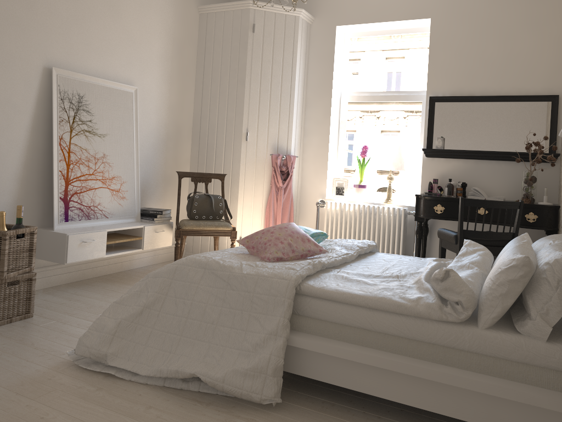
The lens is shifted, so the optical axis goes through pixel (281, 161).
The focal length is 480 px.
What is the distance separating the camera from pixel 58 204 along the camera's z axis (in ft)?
11.4

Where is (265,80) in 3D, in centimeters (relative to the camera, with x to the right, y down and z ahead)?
(-15, -81, 479)

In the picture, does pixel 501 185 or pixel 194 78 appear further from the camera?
pixel 194 78

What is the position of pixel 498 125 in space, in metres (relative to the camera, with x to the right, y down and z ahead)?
(1.92, -0.33, 4.27)

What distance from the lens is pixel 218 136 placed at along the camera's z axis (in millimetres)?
4844

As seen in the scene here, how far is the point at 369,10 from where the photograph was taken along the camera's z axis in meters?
4.85

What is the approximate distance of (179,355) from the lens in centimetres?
216

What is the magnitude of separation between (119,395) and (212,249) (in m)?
2.82

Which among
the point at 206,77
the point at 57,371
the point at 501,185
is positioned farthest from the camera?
the point at 206,77

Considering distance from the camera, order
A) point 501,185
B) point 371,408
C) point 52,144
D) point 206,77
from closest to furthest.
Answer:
1. point 371,408
2. point 52,144
3. point 501,185
4. point 206,77

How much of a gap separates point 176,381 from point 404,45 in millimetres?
3967

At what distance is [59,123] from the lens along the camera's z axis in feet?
11.5

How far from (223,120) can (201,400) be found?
3.15m

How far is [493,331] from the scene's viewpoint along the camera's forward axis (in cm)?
180

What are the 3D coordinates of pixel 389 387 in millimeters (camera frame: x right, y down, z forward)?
(425, 882, 1897)

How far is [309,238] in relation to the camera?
103 inches

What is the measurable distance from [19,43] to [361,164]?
316cm

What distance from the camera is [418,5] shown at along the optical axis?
464 centimetres

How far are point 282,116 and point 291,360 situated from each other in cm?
305

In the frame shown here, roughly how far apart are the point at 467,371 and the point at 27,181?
118 inches

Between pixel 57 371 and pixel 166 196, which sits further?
pixel 166 196

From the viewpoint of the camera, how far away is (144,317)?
2.32 metres

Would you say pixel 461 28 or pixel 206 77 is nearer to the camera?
pixel 461 28
